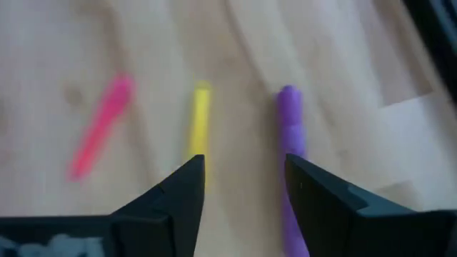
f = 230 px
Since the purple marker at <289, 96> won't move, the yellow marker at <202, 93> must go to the right in the image to meet it.
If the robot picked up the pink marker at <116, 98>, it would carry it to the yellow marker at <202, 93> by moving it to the right in the frame.
